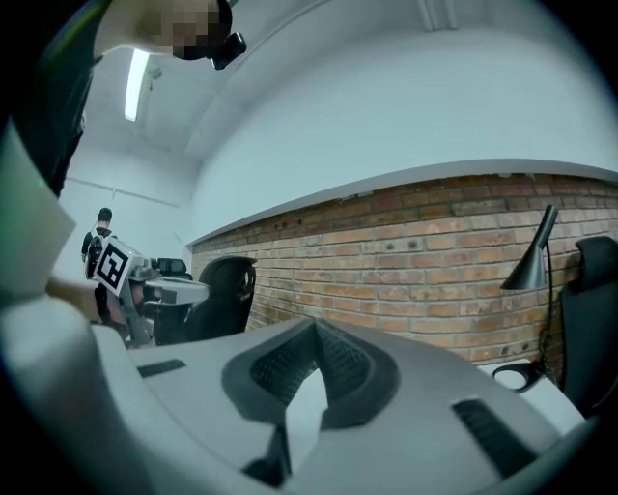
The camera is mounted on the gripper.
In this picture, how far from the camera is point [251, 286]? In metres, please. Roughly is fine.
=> The depth is 0.61 metres.
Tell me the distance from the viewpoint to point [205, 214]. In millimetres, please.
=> The camera is 1607 millimetres from point [205, 214].
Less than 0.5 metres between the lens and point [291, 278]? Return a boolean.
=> false
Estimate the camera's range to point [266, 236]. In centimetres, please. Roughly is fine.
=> I'd say 98 centimetres.
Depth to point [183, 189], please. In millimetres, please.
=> The depth is 2469 millimetres.
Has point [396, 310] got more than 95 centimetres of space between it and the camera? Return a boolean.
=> false
